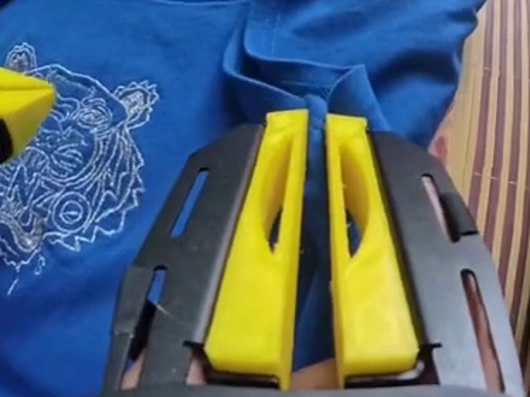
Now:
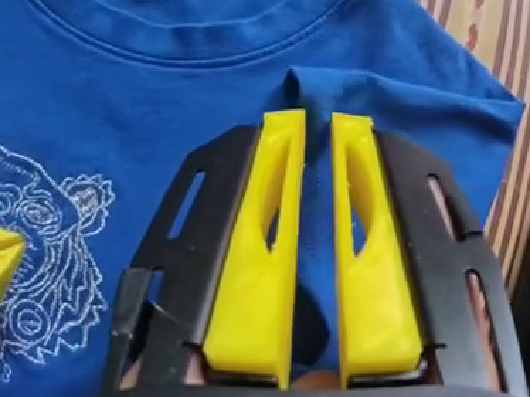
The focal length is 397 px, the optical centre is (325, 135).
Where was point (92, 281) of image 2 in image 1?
[134, 165]
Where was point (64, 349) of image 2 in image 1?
[101, 235]
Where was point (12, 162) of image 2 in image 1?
[73, 80]
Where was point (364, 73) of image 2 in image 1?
out of view
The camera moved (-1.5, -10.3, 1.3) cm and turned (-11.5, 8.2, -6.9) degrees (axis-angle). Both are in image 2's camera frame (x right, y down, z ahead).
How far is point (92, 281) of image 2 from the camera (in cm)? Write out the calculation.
In image 1: (134, 165)
Lens distortion: too large to triangulate
Depth ≈ 16.2 cm
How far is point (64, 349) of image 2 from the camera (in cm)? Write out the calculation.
In image 1: (101, 235)
Lens distortion: too large to triangulate
Depth ≈ 15.1 cm
